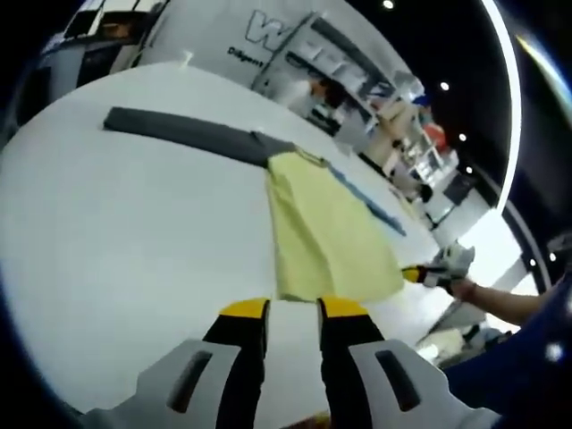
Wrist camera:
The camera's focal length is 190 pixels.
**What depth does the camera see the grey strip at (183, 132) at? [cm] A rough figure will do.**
around 26 centimeters

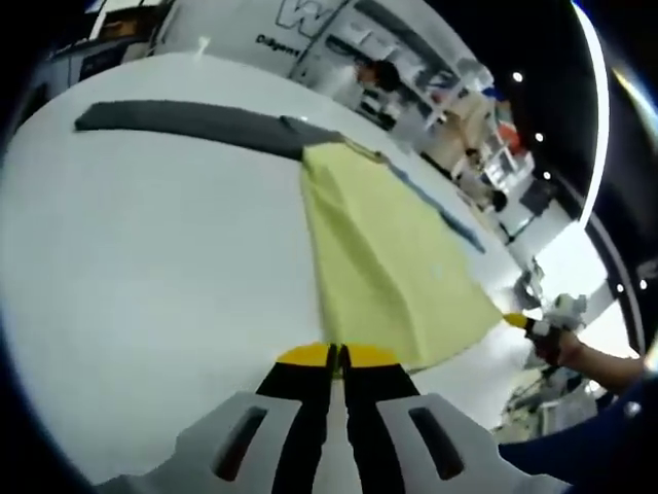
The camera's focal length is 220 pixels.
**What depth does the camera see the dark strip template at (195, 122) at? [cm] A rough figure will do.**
around 19 centimeters

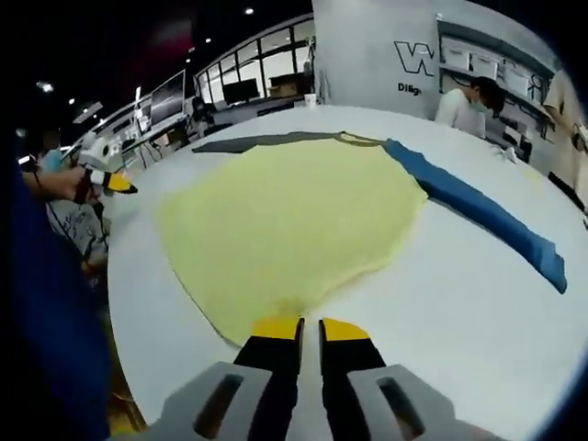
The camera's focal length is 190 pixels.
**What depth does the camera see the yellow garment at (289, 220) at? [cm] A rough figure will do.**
around 21 centimeters

